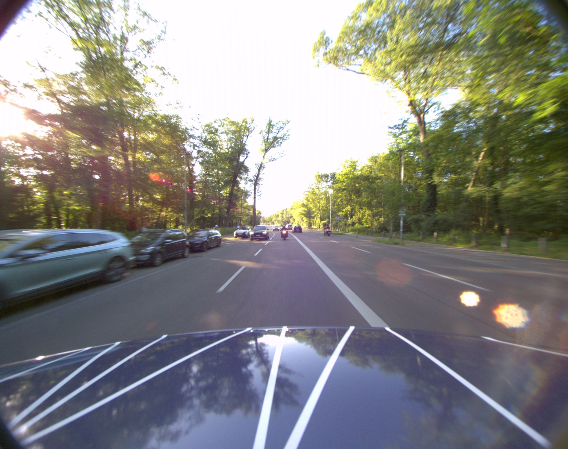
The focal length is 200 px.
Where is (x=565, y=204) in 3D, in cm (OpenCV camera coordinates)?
(1698, -135, 1210)

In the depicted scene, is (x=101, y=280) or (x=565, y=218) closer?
(x=101, y=280)

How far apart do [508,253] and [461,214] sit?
1088 centimetres

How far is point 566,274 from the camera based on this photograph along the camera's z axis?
20.4 ft

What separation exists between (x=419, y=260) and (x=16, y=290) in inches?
480

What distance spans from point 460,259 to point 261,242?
14865 millimetres

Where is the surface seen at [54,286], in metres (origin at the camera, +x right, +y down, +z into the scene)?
(-5.06, 1.31, 4.38)

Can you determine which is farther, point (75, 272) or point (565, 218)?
point (565, 218)

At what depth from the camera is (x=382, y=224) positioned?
3242cm

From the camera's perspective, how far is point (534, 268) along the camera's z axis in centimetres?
717

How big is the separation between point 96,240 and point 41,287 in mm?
1751

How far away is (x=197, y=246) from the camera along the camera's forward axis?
12273 mm

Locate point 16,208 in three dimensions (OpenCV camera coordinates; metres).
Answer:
(-10.74, -0.72, 7.96)

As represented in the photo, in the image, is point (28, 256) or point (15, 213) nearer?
point (28, 256)

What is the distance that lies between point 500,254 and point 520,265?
3902mm

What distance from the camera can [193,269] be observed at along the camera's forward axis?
8.32 m

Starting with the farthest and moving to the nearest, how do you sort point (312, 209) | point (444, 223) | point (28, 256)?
point (312, 209), point (444, 223), point (28, 256)

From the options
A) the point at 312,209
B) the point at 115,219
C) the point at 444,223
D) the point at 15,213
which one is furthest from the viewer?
the point at 312,209

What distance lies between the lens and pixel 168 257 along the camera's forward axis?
29.7 feet

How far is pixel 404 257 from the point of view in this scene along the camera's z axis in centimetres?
964

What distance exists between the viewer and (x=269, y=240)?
72.0 feet

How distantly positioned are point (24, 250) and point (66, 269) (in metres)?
0.81

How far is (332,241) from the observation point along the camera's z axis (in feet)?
61.3
